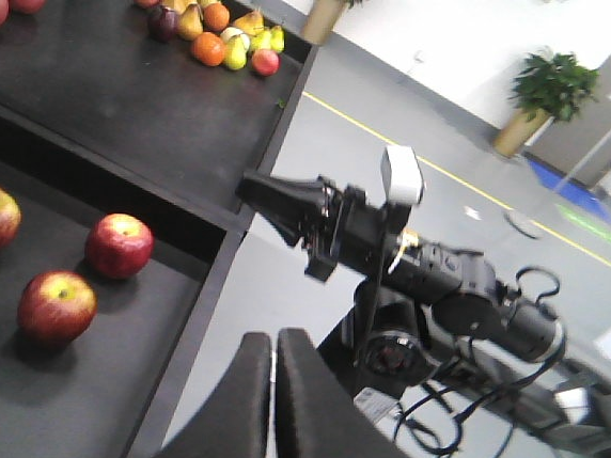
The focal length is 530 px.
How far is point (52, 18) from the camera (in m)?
1.27
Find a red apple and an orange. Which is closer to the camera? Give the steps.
Red apple: pixel (120, 242), depth ≈ 64.7 cm
Orange: pixel (207, 47), depth ≈ 143.4 cm
Depths: 64.7 < 143.4
Answer: red apple
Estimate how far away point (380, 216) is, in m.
0.46
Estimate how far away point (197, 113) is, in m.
1.20
